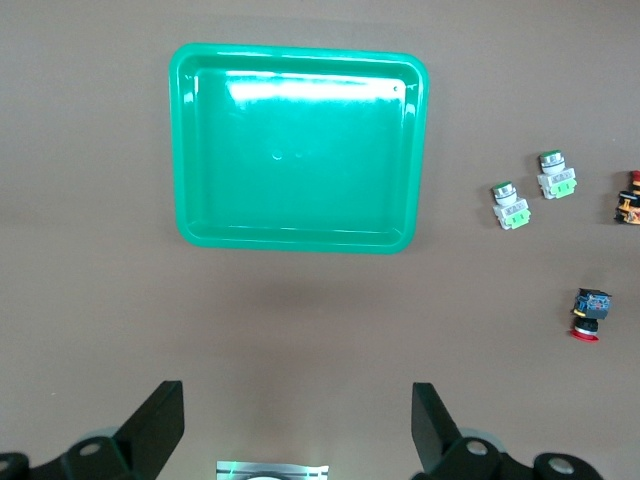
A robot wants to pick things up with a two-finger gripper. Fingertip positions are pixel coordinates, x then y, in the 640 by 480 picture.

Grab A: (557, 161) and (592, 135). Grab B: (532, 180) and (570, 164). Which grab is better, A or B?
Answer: B

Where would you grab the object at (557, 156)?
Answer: [[532, 180], [572, 166]]

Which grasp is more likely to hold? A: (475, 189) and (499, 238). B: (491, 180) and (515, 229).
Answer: B

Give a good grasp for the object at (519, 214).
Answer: [[487, 213], [525, 194]]

